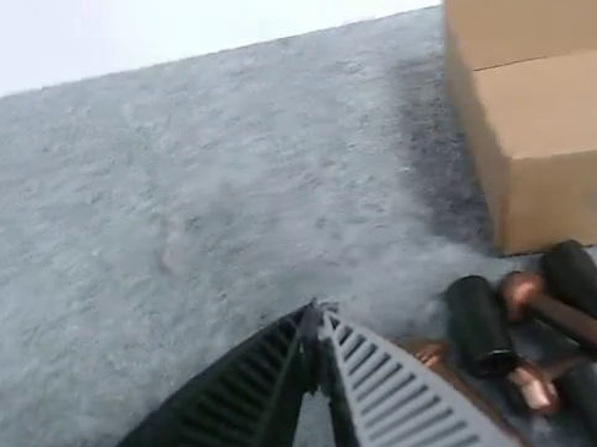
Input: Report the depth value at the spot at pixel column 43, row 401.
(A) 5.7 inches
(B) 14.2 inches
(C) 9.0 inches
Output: C
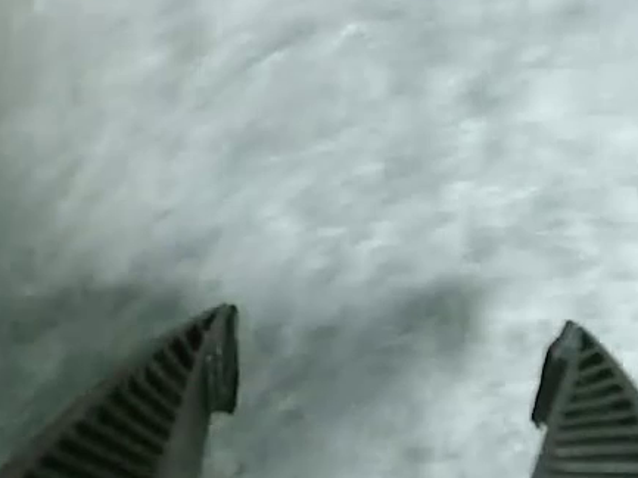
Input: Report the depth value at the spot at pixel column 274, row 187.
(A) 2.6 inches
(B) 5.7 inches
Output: B
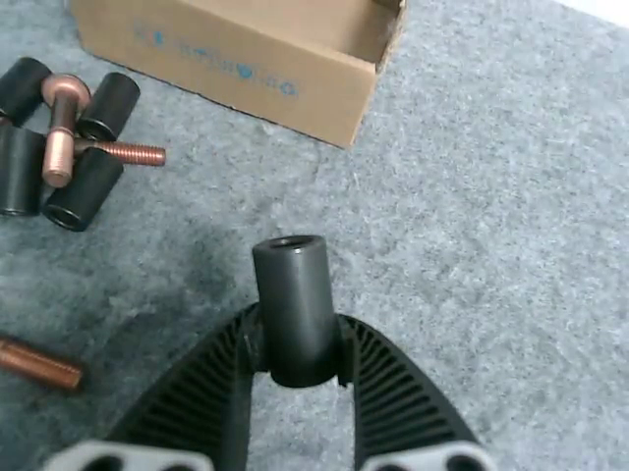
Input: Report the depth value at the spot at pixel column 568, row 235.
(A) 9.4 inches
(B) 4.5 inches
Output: A
